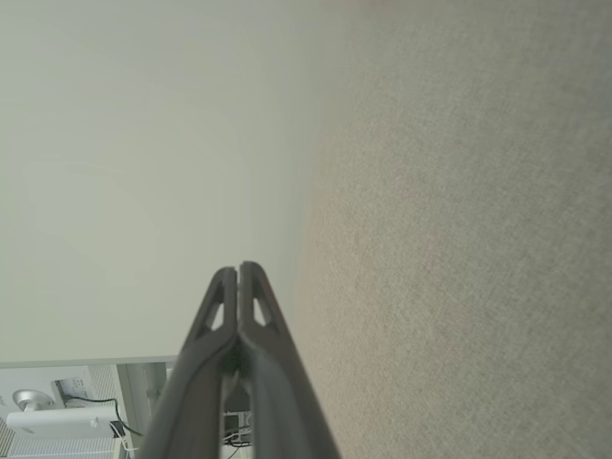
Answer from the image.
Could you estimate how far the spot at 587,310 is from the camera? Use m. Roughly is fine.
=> Its depth is about 0.15 meters.
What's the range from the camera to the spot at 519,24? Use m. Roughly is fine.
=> The spot at 519,24 sits about 0.17 meters away.
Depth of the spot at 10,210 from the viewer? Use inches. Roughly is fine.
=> Somewhere near 28 inches.
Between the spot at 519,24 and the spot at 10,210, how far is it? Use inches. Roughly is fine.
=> Roughly 34 inches.
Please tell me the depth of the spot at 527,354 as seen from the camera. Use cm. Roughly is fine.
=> Close to 17 centimeters.
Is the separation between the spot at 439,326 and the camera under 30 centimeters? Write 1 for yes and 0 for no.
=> 1
